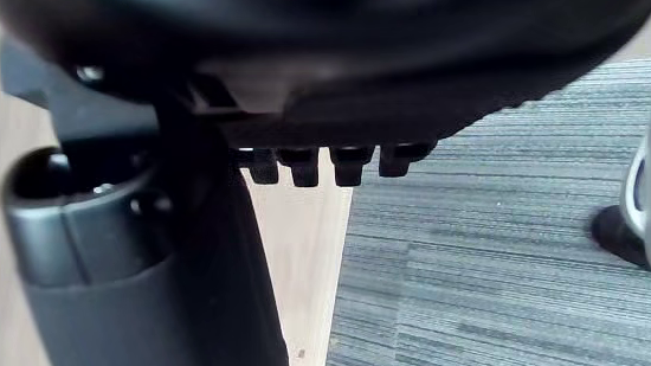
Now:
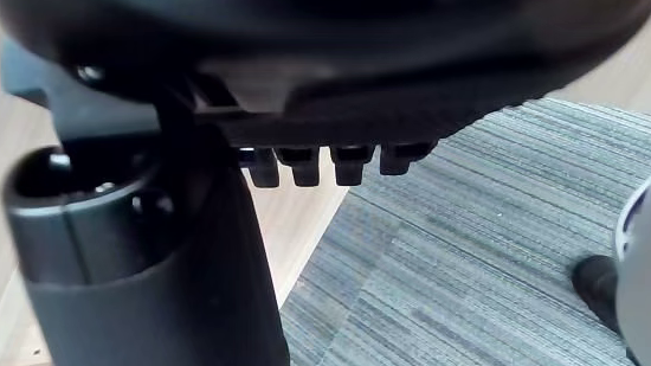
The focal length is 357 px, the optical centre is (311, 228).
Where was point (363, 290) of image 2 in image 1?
[399, 324]
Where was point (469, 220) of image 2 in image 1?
[472, 219]
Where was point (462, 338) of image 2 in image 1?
[517, 335]
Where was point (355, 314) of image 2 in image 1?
[401, 351]
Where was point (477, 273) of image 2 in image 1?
[502, 265]
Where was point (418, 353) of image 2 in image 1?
out of view
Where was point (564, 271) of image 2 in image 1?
[583, 234]
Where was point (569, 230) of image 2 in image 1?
[570, 194]
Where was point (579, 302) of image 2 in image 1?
[611, 257]
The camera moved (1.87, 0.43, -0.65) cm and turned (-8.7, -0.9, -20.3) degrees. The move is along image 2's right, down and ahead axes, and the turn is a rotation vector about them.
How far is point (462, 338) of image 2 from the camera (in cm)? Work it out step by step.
Same point in image 1: (517, 335)
Lens distortion: small
Corrected for the turn = (517, 335) rotated by (8.7, 0.9, 20.3) degrees = (476, 342)
Parallax in x = 476 - 462 = 14 px
Pixels from centre = 476 - 311 = 165 px
Depth = (focal length · move right - pixels from centre · move ahead) / parallax = (357 · 1.87 - 165 · (-0.65)) / 14 = (667.59 - (-107.25)) / 14 = 774.84 / 14 = 55.3 cm
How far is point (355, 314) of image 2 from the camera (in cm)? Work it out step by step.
Same point in image 1: (401, 351)
Lens distortion: small
Corrected for the turn = (401, 351) rotated by (8.7, 0.9, 20.3) degrees = (366, 317)
Parallax in x = 366 - 355 = 11 px
Pixels from centre = 366 - 311 = 55 px
Depth = (focal length · move right - pixels from centre · move ahead) / parallax = (357 · 1.87 - 55 · (-0.65)) / 11 = (667.59 - (-35.75)) / 11 = 703.34 / 11 = 63.9 cm
